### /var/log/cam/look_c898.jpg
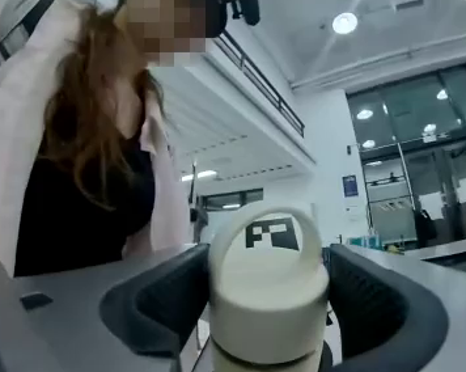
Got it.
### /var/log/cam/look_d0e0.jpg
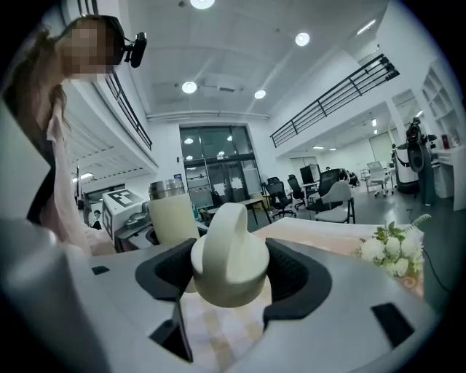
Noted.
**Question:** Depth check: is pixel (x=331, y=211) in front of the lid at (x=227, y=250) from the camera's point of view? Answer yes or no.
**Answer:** No.

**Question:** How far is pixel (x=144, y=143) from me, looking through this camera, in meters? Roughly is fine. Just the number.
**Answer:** 3.2

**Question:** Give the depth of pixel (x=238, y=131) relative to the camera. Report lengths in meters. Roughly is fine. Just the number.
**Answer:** 5.7

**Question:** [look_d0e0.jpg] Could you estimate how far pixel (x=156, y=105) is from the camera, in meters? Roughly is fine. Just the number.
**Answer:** 3.5

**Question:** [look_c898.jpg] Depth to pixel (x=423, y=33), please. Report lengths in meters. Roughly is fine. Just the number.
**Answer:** 2.4

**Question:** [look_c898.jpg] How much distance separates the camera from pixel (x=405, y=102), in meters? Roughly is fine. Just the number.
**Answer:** 3.3

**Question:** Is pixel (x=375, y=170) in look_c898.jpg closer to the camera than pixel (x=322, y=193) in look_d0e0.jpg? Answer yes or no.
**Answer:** No.

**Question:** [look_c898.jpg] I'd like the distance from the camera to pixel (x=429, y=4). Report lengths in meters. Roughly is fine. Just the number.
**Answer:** 1.7

